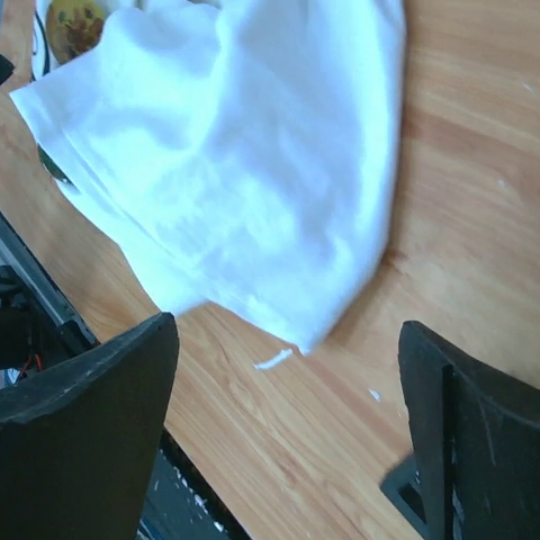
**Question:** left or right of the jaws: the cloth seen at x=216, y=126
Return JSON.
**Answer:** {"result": "left"}

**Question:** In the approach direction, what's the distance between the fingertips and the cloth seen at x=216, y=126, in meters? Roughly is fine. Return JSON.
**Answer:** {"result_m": 0.11}

